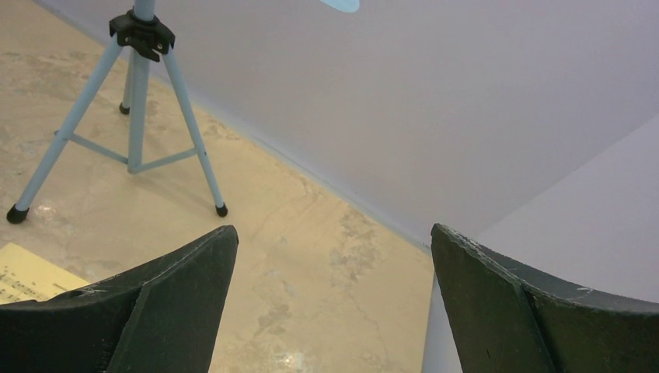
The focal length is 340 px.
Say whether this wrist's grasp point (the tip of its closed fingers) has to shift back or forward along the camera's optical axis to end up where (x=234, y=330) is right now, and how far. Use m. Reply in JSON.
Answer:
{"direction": "forward", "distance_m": 0.360}

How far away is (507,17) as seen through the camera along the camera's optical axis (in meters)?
0.507

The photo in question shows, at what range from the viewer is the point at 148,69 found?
41.6cm

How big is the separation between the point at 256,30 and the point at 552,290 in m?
0.678

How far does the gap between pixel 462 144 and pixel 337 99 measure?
0.260 meters

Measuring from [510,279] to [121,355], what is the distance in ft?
0.297

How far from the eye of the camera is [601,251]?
1.559 feet

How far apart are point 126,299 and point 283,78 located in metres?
0.663

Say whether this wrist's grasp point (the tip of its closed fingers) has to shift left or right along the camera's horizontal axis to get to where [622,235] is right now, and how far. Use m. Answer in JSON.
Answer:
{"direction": "right", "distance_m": 0.401}

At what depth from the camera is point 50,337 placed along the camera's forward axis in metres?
0.052

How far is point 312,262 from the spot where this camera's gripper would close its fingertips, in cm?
51.0

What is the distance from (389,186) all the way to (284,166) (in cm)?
24.1

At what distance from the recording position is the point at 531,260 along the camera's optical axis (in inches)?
22.96

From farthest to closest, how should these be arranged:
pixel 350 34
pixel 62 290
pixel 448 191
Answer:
pixel 448 191, pixel 350 34, pixel 62 290

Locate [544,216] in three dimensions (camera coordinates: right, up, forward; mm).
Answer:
(384, -47, 615)

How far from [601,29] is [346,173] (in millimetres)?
504

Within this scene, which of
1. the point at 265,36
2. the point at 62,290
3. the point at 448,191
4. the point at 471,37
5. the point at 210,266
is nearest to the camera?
the point at 210,266

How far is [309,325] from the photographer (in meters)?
0.567

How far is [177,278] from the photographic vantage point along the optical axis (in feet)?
0.302

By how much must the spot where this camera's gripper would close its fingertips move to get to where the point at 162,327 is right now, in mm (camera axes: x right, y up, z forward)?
(-42, -8, -64)

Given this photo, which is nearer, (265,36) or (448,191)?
(265,36)

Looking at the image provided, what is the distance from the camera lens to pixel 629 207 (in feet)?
1.563

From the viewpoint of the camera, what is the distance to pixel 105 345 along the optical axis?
0.208 feet

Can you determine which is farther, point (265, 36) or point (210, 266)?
point (265, 36)

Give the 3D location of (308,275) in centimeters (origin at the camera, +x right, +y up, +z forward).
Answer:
(-5.1, -15.5, 62.2)

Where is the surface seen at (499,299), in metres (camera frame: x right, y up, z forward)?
(0.043, -0.029, 0.088)

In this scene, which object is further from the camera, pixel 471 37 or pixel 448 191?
pixel 448 191
